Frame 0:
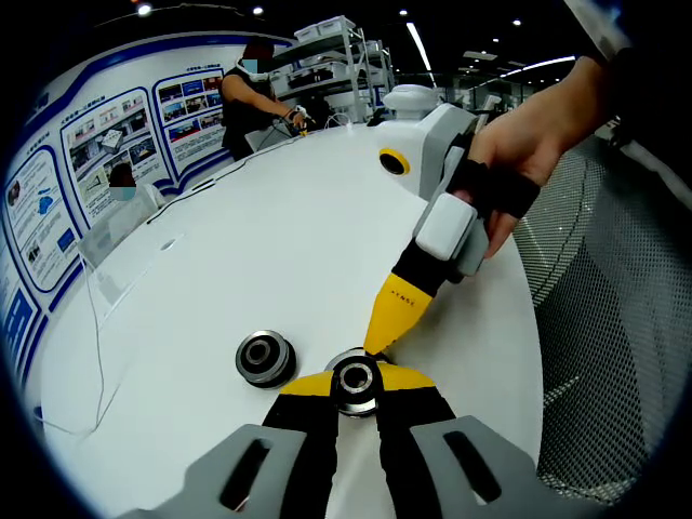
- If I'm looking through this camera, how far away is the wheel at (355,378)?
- Roughly 12.3 cm from the viewpoint.
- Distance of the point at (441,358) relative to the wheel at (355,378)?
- approx 6.0 cm
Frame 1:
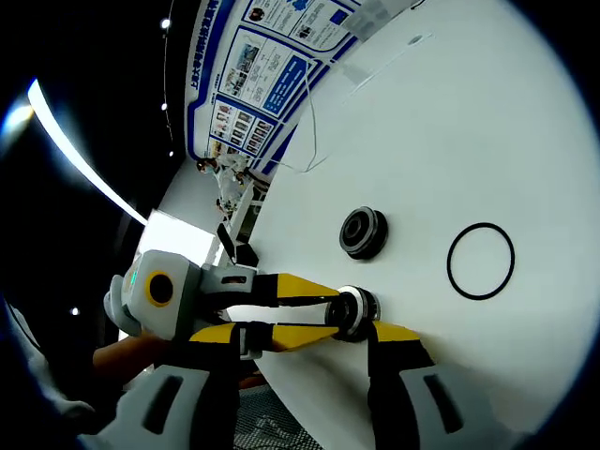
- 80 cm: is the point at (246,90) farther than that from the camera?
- Yep.
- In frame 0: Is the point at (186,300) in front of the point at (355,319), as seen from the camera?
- Nope.
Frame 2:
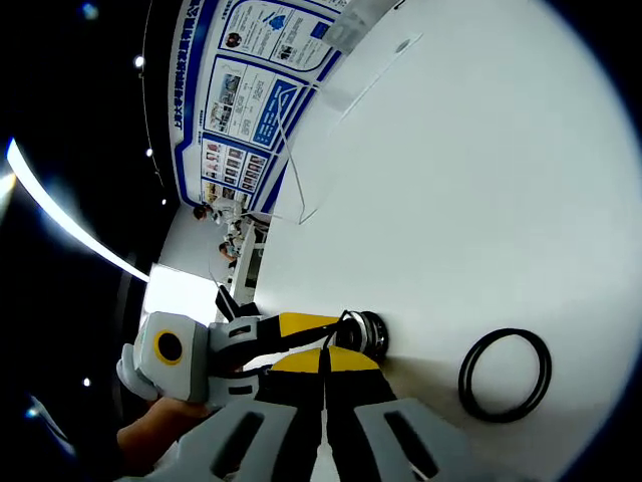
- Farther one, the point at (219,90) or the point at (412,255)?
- The point at (219,90) is more distant.
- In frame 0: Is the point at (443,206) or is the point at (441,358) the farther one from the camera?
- Probably the point at (441,358).
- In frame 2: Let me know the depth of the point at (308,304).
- Looks like 26.1 cm.
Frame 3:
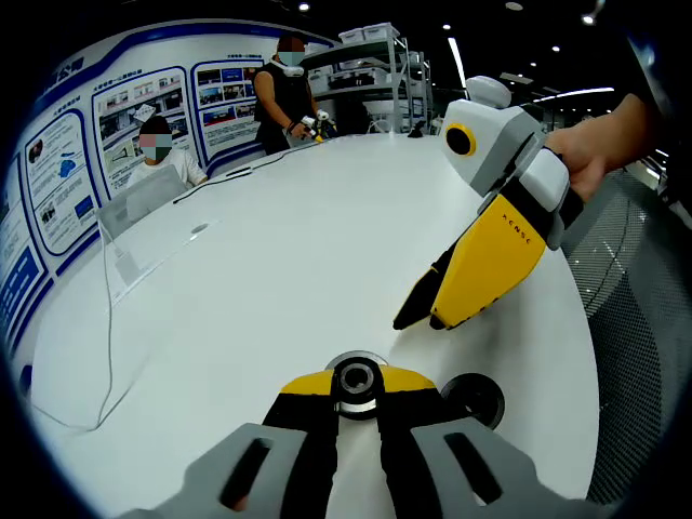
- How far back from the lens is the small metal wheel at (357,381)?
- Estimated at 13.0 cm.
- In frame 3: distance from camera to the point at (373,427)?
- Around 11.0 cm.
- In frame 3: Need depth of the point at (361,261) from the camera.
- I'd estimate 24.2 cm.
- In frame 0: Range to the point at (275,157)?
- Depth: 83.8 cm.
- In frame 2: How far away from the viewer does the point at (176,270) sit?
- It's roughly 342.5 cm from the lens.
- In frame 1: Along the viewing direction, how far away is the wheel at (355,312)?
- I'd estimate 12.2 cm.
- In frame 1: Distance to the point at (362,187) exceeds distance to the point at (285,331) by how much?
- Roughly 8.5 cm farther from the camera.
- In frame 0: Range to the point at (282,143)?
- Depth: 123.5 cm.
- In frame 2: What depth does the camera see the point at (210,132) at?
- About 222.2 cm.
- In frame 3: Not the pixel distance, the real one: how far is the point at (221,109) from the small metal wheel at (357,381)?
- It comes to 254.8 cm.
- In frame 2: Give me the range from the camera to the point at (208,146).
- Maybe 245.3 cm.
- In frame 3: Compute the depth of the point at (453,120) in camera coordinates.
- Around 13.3 cm.
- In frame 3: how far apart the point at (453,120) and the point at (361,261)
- It's about 16.4 cm.
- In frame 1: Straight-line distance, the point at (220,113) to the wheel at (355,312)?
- About 337.6 cm apart.
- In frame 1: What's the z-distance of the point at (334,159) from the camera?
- I'd estimate 31.2 cm.
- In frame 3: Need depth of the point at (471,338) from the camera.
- Estimated at 15.1 cm.
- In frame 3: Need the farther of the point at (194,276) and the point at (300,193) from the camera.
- The point at (300,193) is farther.
